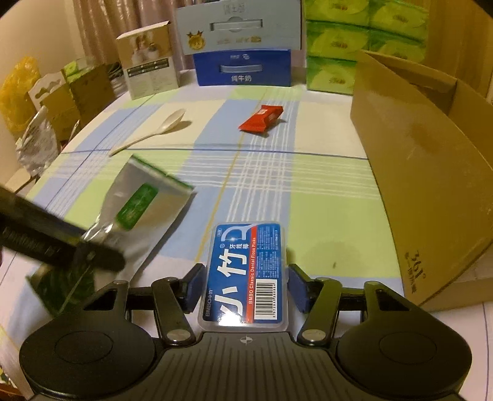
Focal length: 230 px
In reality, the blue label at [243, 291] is 42 millimeters wide.
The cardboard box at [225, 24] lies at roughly 366 millimeters from the camera.
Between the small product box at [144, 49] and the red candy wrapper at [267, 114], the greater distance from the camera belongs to the small product box.
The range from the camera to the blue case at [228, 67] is 448 millimeters.
